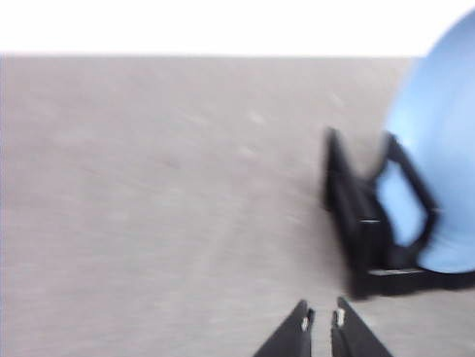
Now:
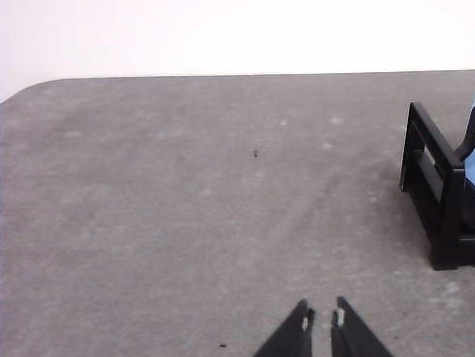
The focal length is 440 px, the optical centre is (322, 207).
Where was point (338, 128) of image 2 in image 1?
[259, 130]
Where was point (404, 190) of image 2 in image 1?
[326, 209]
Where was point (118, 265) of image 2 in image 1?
[26, 315]
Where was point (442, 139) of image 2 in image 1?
[357, 178]
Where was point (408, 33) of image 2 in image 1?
[329, 18]
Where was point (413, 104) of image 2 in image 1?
[333, 131]
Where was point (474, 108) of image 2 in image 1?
[390, 135]
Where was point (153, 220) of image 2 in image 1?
[62, 255]
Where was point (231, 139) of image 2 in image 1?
[144, 144]
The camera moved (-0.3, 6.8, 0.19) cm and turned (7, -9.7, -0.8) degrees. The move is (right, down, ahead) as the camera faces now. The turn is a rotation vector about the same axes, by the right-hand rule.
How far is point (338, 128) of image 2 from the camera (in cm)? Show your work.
Match in image 1: (259, 130)
Lens distortion: small
Corrected for the turn = (259, 130) rotated by (-7, 9.7, 0.8) degrees = (335, 185)
Disparity in y = 185 - 128 = 57 px
Pixels from centre = 185 - 207 = -22 px
Depth = (focal length * move down - pixels from centre * move ahead) / disparity = (440 * 6.8 - (-22) * 0.19) / 57 = (2992 - (-4.18)) / 57 = 2996.18 / 57 = 52.6 cm
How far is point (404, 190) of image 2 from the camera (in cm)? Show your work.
Match in image 1: (326, 209)
Lens distortion: small
Corrected for the turn = (326, 209) rotated by (-7, 9.7, 0.8) degrees = (401, 264)
Disparity in y = 264 - 190 = 74 px
Pixels from centre = 264 - 207 = 57 px
Depth = (focal length * move down - pixels from centre * move ahead) / disparity = (440 * 6.8 - 57 * 0.19) / 74 = (2992 - 10.83) / 74 = 2981.17 / 74 = 40.3 cm
